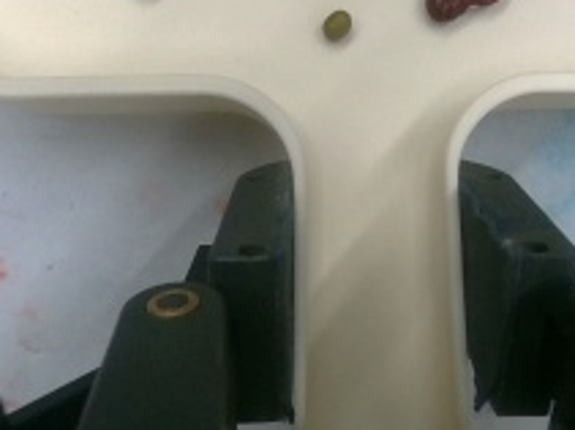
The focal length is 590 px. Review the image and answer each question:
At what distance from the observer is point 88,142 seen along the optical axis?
11.8 centimetres

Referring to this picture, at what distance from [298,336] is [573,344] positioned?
1.66 inches

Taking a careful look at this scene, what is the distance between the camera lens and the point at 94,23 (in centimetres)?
11.0

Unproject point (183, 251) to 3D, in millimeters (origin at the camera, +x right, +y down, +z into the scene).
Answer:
(-19, 7, 115)

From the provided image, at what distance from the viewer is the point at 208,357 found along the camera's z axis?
6.3 centimetres

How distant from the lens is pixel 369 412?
0.329 feet

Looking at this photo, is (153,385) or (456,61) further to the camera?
(456,61)

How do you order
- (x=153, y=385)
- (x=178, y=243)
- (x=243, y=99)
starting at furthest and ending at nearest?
(x=178, y=243)
(x=243, y=99)
(x=153, y=385)

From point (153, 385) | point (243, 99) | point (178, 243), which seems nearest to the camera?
point (153, 385)

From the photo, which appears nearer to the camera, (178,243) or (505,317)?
(505,317)

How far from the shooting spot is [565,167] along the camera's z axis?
4.36 inches

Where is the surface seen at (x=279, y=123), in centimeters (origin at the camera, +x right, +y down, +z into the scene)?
(-0.1, -1.4, 9.6)

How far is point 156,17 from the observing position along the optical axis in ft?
0.358

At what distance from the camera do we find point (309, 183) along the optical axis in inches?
4.14

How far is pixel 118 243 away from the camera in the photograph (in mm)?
116

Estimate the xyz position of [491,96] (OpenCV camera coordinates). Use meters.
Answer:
(0.033, -0.019, 0.093)

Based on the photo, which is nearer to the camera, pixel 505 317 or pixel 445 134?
pixel 505 317

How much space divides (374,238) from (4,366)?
0.246ft

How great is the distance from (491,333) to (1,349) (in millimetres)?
92

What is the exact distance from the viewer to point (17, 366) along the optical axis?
11.6cm

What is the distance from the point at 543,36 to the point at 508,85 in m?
0.023

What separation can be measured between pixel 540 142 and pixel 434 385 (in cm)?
5.0

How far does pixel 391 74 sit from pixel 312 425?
6.3 cm
